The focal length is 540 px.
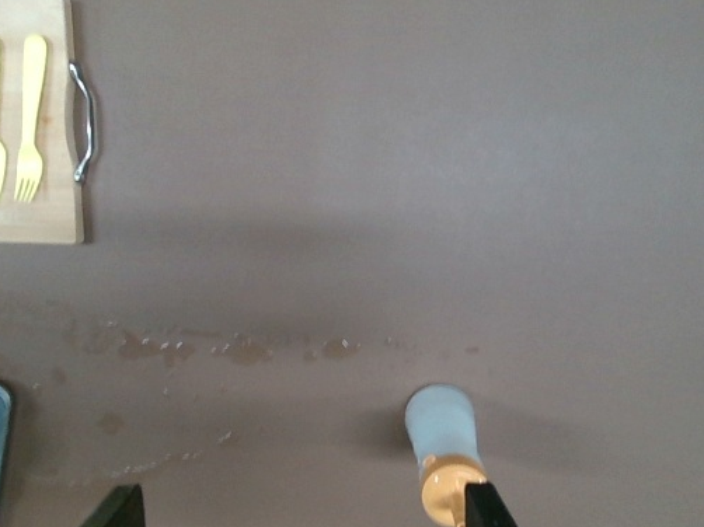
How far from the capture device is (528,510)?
57.2cm

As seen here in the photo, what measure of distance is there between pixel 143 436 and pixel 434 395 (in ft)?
1.063

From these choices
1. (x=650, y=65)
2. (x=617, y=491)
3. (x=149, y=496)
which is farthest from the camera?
(x=149, y=496)

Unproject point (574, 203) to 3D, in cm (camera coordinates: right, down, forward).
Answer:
(21.5, -5.7, 53.1)

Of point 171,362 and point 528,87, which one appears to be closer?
point 528,87

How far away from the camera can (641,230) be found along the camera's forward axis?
52.9 cm

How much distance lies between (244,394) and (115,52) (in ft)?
1.217

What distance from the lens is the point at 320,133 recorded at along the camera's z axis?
1.765 feet

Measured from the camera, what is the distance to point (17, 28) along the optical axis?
525mm

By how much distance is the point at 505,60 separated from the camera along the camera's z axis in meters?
0.519

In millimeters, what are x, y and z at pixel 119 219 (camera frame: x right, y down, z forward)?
(-241, -46, 561)

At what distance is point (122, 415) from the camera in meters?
0.589

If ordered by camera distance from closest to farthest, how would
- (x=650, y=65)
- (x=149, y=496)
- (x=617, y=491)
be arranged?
(x=650, y=65) < (x=617, y=491) < (x=149, y=496)

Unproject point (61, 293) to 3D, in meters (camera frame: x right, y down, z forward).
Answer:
(-0.314, 0.033, 0.576)

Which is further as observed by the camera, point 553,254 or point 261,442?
point 261,442

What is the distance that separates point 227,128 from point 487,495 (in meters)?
0.478

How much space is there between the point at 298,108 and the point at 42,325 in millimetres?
363

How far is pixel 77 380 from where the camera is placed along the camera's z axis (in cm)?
58.7

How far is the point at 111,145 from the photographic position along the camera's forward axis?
21.72 inches

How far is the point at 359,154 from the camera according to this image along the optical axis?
53.8 cm

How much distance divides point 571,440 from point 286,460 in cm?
30.3

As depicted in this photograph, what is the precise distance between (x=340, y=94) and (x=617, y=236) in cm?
30.2

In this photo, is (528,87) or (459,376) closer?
(528,87)
